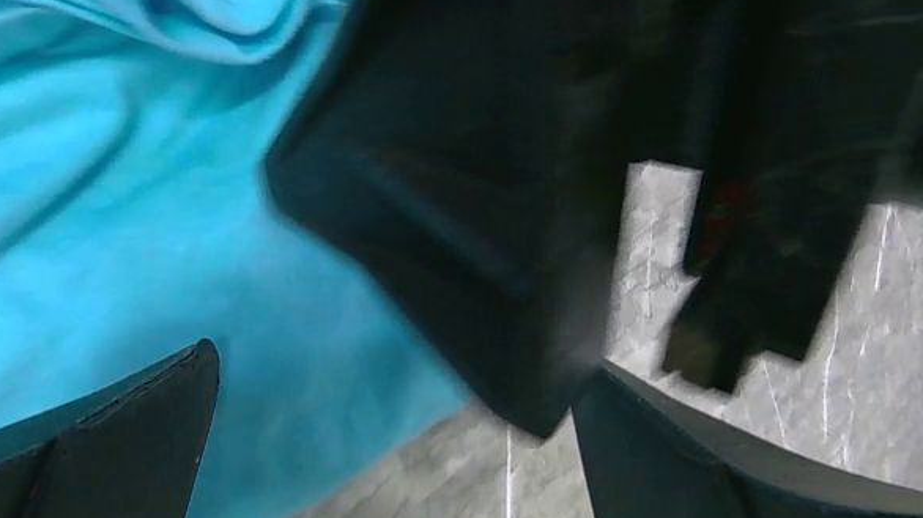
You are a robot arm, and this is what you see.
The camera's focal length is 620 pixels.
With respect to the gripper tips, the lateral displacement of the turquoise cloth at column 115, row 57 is 6.9 centimetres to the left.
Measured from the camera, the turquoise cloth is 15.0 centimetres away.
